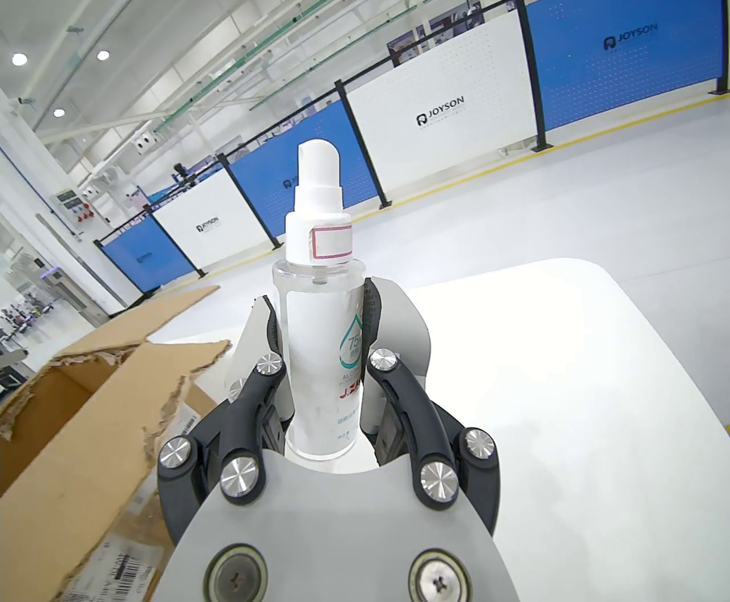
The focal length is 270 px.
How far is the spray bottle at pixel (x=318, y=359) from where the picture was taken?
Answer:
Its depth is about 10.5 cm.
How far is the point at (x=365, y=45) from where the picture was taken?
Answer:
Its depth is about 386.4 cm.
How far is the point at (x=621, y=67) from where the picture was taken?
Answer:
Its depth is about 180.2 cm.
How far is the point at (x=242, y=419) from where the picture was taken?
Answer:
Its depth is about 7.1 cm.
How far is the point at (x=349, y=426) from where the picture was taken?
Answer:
Its depth is about 11.8 cm.
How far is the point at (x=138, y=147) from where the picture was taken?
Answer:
Its depth is about 482.2 cm.
